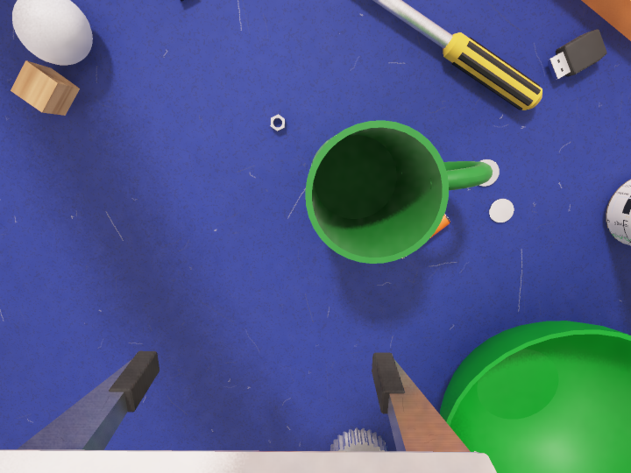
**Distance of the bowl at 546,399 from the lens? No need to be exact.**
It's 0.30 meters away.

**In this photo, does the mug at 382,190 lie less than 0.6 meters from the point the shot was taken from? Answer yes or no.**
Yes

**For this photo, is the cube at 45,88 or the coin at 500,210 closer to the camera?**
The cube, by the look of it.

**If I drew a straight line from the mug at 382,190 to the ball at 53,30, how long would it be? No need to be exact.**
Around 0.22 meters, point to point.

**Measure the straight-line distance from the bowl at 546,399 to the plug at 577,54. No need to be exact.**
About 0.27 meters.

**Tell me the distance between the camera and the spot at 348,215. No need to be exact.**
I'd estimate 0.26 meters.

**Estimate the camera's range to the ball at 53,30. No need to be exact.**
0.21 meters, roughly.

